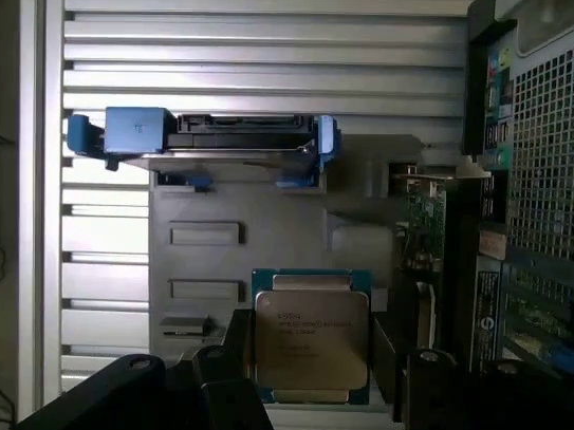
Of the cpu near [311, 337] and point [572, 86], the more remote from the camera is point [572, 86].
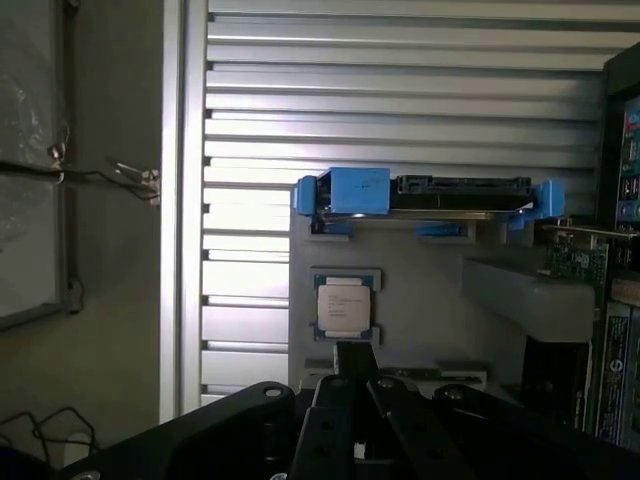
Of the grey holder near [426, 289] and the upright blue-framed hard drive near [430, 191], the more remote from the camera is the grey holder.
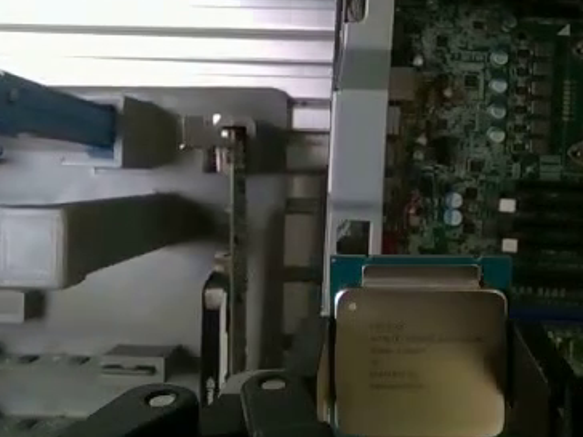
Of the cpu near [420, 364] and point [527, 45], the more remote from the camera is point [527, 45].
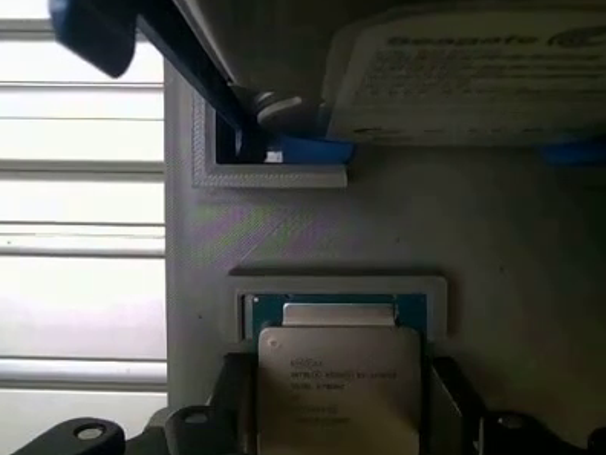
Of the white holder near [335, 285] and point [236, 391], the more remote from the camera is the white holder near [335, 285].
